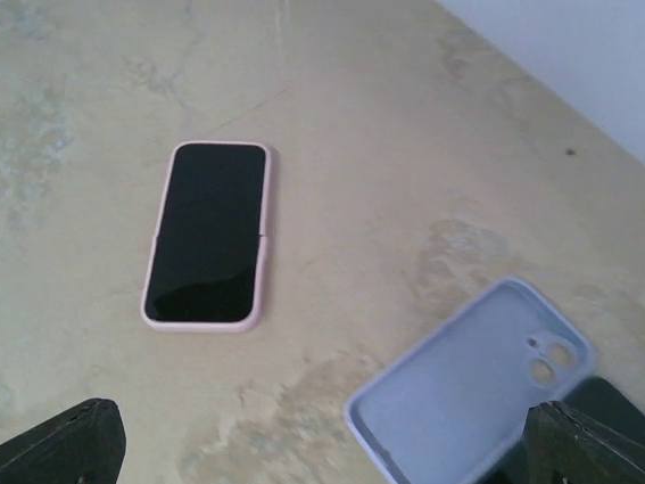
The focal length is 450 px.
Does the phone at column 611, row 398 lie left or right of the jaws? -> right
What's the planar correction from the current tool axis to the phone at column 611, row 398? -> 17.2 cm to the right; 11.2 cm down
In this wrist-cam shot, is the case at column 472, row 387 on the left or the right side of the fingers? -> right
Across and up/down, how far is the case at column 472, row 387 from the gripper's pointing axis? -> 9.1 cm to the right; 11.1 cm down
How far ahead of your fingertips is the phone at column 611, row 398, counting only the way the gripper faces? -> 13.4 cm
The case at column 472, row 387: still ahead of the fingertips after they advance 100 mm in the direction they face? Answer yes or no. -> yes
